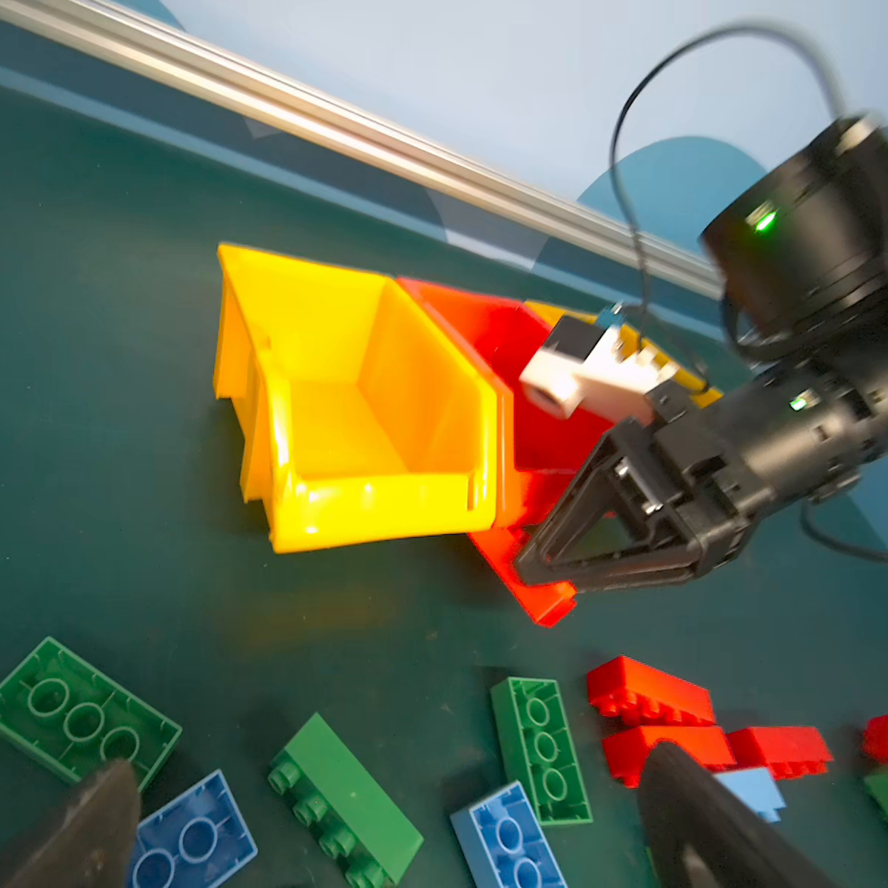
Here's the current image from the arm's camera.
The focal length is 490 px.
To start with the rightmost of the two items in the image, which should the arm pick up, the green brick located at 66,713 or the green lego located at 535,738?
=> the green lego
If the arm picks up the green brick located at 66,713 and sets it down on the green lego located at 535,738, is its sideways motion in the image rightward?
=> yes
